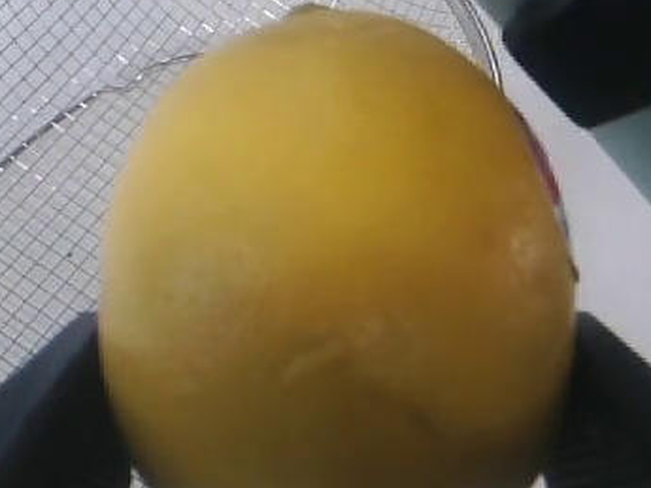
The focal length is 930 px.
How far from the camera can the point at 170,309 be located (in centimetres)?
9.3

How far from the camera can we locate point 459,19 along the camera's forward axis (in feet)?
1.040

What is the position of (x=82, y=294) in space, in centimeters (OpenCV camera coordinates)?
(-8.2, 1.7, 32.0)

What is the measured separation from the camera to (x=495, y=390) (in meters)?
0.094

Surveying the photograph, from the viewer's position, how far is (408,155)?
0.092m

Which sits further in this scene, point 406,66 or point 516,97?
point 516,97

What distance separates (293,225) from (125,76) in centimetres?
27.7

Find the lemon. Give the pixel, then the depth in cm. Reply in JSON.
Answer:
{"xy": [334, 306], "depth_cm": 8.9}

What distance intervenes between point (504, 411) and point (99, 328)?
0.145ft

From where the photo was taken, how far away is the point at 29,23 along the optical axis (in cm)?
33.3

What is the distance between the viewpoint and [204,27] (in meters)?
0.355

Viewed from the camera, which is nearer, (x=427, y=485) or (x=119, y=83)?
(x=427, y=485)

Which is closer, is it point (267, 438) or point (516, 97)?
point (267, 438)

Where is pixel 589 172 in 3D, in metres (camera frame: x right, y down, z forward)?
(0.106, -0.029, 0.373)

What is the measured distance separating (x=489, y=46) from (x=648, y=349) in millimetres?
125

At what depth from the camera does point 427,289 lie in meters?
0.090

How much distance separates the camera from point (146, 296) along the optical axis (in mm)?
95
